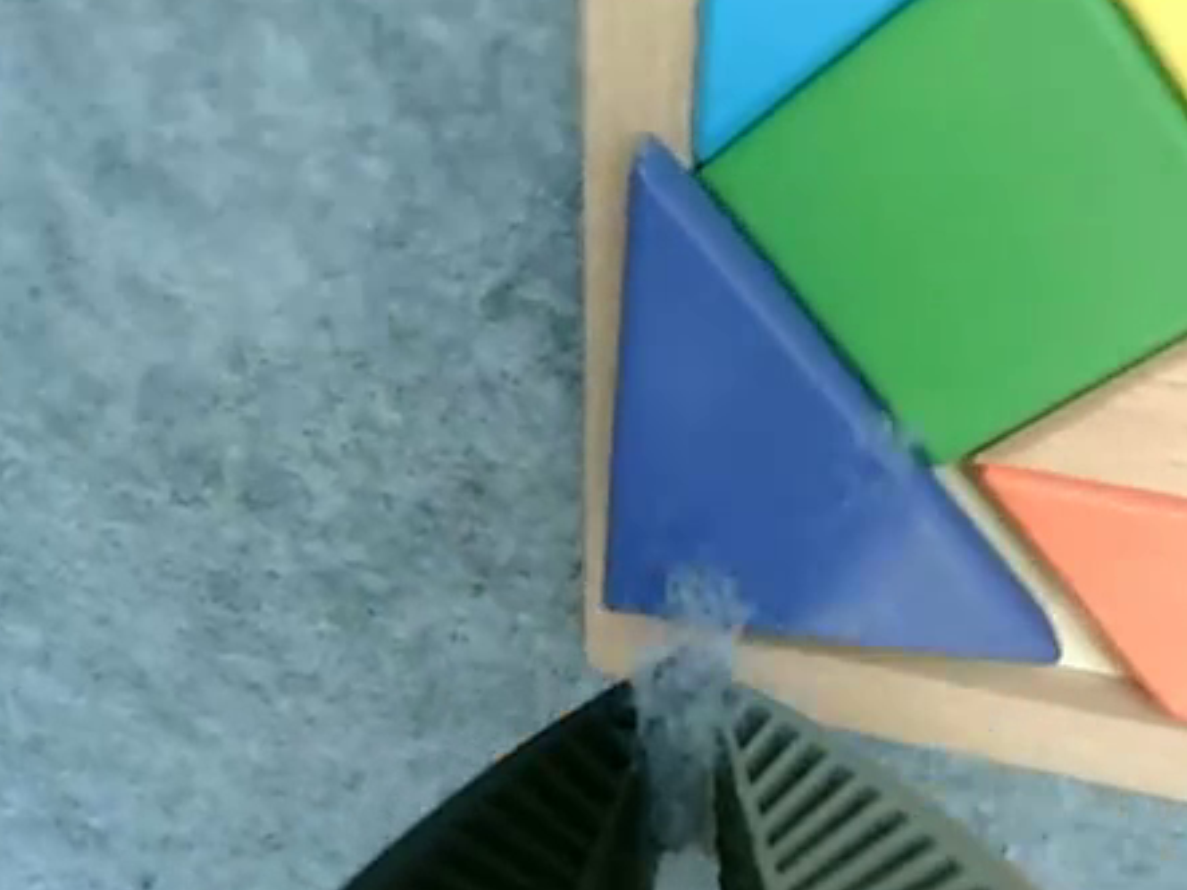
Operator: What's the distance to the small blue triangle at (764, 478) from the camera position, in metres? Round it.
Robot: about 0.12 metres
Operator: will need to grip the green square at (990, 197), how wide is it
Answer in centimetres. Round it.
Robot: about 3 centimetres
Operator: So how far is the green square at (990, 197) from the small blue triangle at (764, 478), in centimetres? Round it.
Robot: about 3 centimetres
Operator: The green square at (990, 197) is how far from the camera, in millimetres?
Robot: about 100 millimetres
